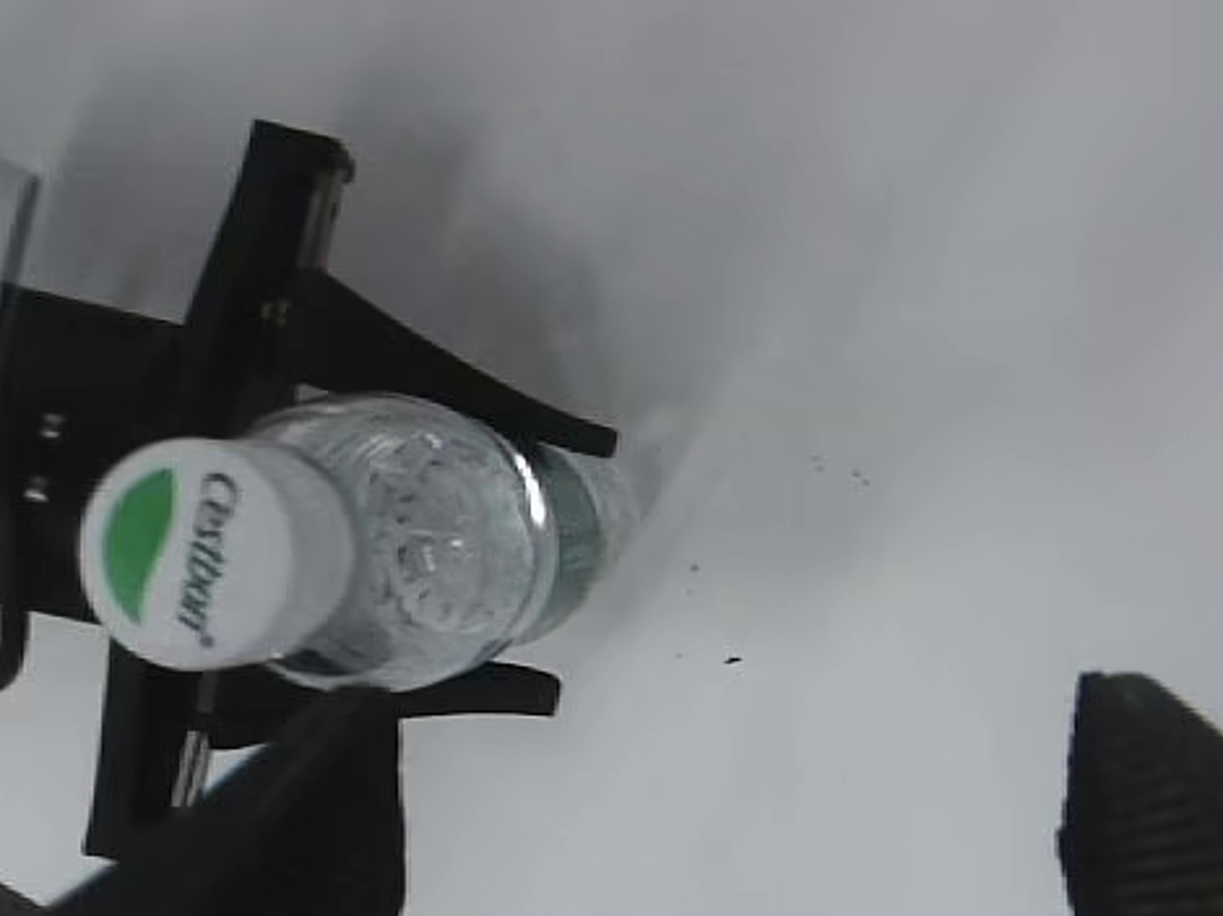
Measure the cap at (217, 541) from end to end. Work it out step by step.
Actual size ≈ 3.0 cm
Opposite edges: (217, 441), (217, 670)
Size in the image = 670 − 441 = 229 px
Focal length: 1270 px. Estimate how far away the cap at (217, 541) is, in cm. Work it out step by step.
Depth = focal length × actual size / size in the image = 1270 × 3.0 / 229 = 16.6 cm
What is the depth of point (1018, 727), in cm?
33.3
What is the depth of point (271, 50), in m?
0.342
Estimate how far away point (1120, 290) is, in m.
0.320
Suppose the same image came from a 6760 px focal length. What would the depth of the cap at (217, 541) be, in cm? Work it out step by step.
Depth = focal length × actual size / size in the image = 6760 × 3.0 / 229 = 88.6 cm
